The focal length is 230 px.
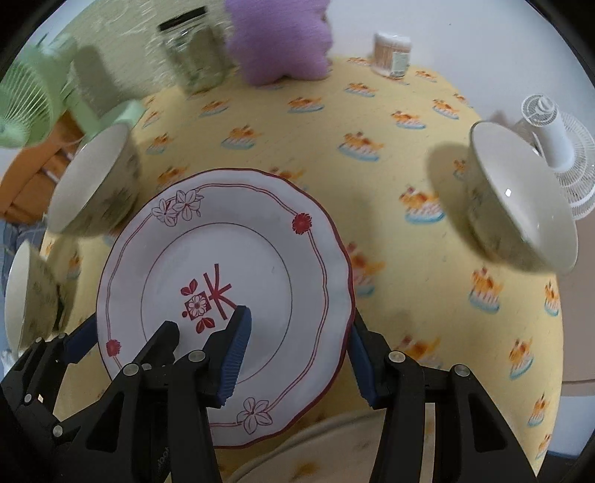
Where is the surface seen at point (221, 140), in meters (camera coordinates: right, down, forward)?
(-0.077, -0.118, 0.207)

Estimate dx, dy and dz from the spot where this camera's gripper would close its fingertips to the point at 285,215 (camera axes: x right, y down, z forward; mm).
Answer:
(-7, -59, 3)

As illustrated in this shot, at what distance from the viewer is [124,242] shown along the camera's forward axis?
0.448ft

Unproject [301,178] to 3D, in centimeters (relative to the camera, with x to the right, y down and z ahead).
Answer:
(0.5, -6.2, 17.9)

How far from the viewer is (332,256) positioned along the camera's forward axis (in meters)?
0.115

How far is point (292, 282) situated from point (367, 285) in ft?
0.167

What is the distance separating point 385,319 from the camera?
135mm

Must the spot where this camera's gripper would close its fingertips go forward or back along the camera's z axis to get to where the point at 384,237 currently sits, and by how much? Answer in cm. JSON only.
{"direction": "forward", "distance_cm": 2.6}

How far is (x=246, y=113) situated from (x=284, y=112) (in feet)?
0.146

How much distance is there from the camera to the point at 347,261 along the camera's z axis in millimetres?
113

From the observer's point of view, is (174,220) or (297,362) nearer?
(297,362)

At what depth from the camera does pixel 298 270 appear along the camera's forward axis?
128 millimetres

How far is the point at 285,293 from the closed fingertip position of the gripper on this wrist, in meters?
0.016

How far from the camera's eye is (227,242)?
0.150m

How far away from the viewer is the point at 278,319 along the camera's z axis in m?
0.128

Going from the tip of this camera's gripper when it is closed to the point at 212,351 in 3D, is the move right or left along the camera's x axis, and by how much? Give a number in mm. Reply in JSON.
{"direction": "left", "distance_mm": 33}

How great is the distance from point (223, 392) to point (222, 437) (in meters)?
0.051

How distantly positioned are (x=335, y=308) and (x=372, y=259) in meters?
0.061

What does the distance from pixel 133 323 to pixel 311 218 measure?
0.469 feet

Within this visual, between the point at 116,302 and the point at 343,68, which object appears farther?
the point at 343,68

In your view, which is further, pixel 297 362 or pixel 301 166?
pixel 301 166

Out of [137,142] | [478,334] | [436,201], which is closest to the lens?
[478,334]

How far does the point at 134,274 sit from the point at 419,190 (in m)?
0.235

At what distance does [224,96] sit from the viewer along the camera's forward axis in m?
0.243

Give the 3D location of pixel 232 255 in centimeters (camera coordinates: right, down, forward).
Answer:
(-4.1, 0.1, 14.7)

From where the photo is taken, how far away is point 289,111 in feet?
0.702

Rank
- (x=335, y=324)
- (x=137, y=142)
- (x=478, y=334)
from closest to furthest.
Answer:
1. (x=335, y=324)
2. (x=478, y=334)
3. (x=137, y=142)
